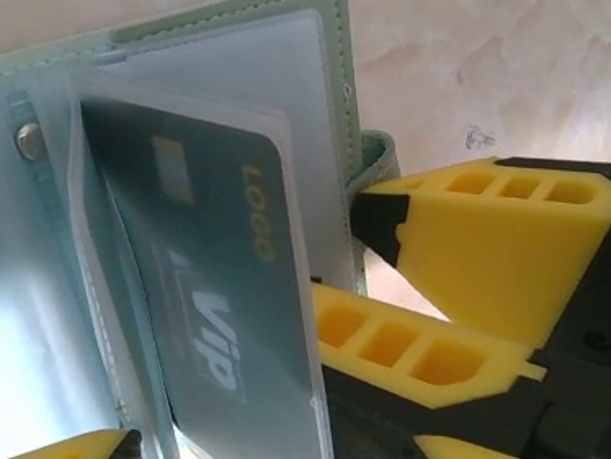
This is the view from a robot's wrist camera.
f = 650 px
Estimate the real-world distance between the dark teal credit card @ (x=205, y=307) and point (x=459, y=268). Use centimetres. 7.4
farther from camera: the dark teal credit card @ (x=205, y=307) or point (x=167, y=376)? point (x=167, y=376)
how far away is point (x=437, y=397) from the camera in this shot
Use centimetres. 10.0
Point (x=51, y=371) is how far from the camera? Use centimetres. 13.2
Can you tell me which is farther away, point (x=459, y=268) or point (x=492, y=391)? point (x=459, y=268)
Tell me if point (x=87, y=288) is nearer to the camera than 7 centimetres. Reply YES or NO. NO
Please report the distance between the lens and point (x=422, y=165). Use centimetres. 19.5
